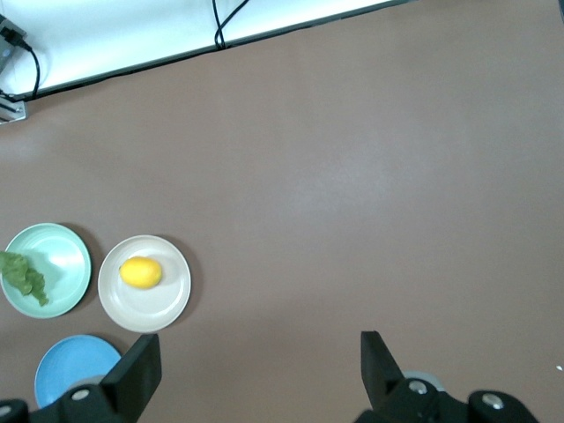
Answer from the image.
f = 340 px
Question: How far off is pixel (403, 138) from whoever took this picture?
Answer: About 27.6 inches

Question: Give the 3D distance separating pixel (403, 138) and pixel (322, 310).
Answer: About 15.4 inches

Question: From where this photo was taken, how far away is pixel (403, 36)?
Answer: About 28.0 inches

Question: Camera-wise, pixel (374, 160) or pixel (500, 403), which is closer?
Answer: Pixel (500, 403)

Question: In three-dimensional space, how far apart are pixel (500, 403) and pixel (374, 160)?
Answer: About 25.3 inches

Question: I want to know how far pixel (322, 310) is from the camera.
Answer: About 27.4 inches

